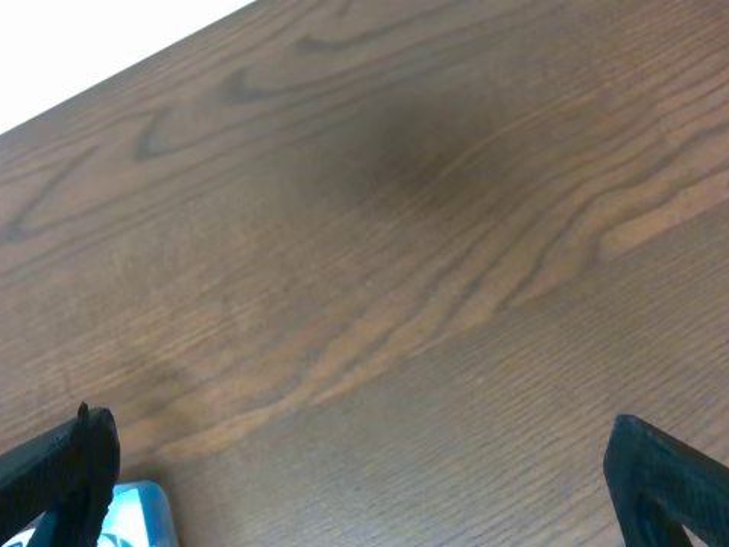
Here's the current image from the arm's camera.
Query: Depth check: which is nearer the camera, the spot at pixel (476, 502) or the spot at pixel (343, 44)?
Result: the spot at pixel (476, 502)
Query: Quick one: the spot at pixel (682, 521) or the spot at pixel (590, 202), which is farther out from the camera?
Result: the spot at pixel (590, 202)
Query: What is the distance between the camera and the spot at pixel (646, 369)? (Unit: cm)
Result: about 31.2 centimeters
Query: Any idea how far the spot at pixel (343, 44) is from the spot at pixel (261, 499)? (Unit: cm)
Result: about 36.1 centimeters
Query: Guess how far the spot at pixel (319, 300) is from the lens. (Unit: cm)
Result: about 35.9 centimeters
Query: Let me check the distance from the spot at pixel (476, 502) to the spot at pixel (682, 521). (Unit: cm)
Result: about 25.6 centimeters
Query: Need depth of the spot at pixel (261, 499) from the camera. (Unit: cm)
Result: about 32.9 centimeters
Query: Between the spot at pixel (319, 300) and the spot at pixel (646, 369), what's the distance? (Unit: cm)
Result: about 22.1 centimeters
